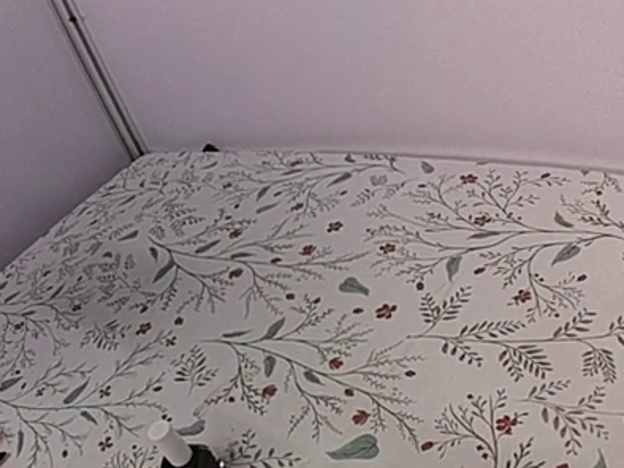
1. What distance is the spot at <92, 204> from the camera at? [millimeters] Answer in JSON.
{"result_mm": 811}
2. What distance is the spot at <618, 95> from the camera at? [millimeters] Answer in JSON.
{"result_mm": 448}
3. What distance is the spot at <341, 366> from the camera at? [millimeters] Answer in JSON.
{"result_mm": 385}
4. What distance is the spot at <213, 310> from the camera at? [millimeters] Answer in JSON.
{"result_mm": 485}
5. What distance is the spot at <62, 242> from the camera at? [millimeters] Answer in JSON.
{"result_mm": 734}
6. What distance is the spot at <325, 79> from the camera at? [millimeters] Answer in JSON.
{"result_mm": 642}
